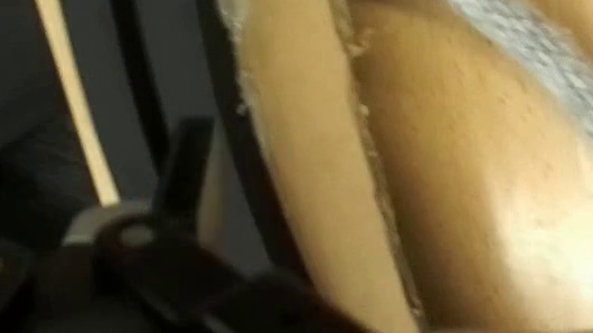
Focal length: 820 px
Of the pair pixel column 463, row 62 and pixel column 62, row 120, the one farther out is pixel column 62, row 120.
Of the pair pixel column 189, row 300 and pixel column 304, row 230, the one farther out is pixel column 304, row 230.
Of the pair pixel column 22, row 133 and pixel column 322, row 70, the one farther out is pixel column 22, row 133.
Pixel column 557, row 11 is at a depth of 296 millimeters.
